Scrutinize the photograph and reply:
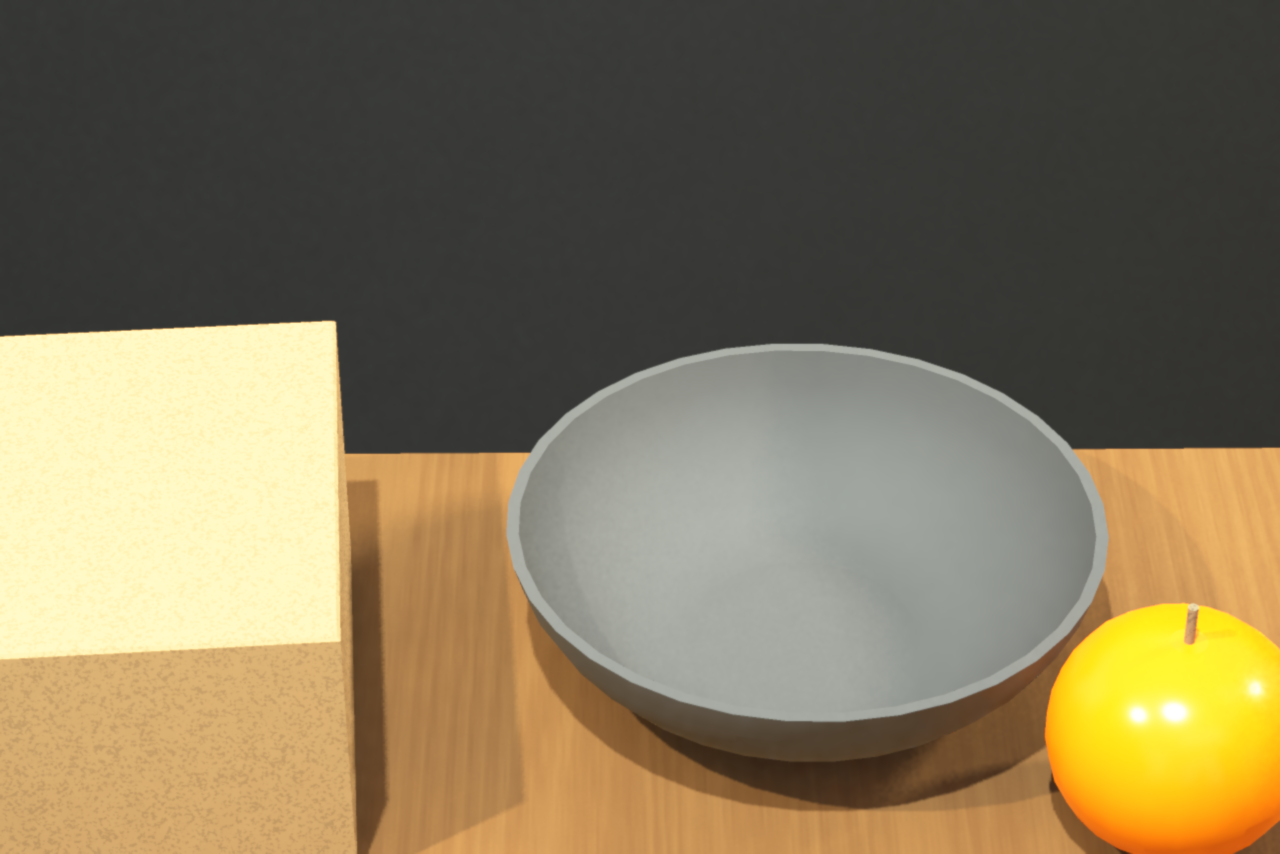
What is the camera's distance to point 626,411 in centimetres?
87.7

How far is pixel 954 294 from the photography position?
1.215 metres

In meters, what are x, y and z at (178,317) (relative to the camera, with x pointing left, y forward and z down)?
(0.165, 1.218, -0.039)

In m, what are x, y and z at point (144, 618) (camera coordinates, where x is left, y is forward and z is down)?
(0.109, 0.752, 0.042)

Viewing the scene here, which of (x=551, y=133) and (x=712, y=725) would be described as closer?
(x=712, y=725)

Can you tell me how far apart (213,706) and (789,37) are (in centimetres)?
46.3

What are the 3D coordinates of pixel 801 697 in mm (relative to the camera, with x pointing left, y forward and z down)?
(-40, 836, 66)

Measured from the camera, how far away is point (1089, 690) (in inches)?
30.46

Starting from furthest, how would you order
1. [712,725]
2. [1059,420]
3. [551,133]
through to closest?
[1059,420] > [551,133] > [712,725]

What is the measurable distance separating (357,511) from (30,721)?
0.164m

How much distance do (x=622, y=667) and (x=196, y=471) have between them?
0.358ft

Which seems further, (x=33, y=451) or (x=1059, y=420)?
(x=1059, y=420)

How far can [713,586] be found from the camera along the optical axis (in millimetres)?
870

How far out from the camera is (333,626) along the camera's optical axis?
749 millimetres

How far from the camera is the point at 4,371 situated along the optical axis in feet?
2.706

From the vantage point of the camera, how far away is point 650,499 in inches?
34.61

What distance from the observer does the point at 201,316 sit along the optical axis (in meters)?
1.218

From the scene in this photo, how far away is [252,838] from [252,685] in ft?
0.153

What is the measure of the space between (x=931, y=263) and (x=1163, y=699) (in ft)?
1.507

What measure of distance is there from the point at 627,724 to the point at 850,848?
68mm

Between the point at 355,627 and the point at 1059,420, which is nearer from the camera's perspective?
the point at 355,627

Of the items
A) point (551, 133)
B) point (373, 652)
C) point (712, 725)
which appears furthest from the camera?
point (551, 133)

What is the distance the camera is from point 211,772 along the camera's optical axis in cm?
76.7
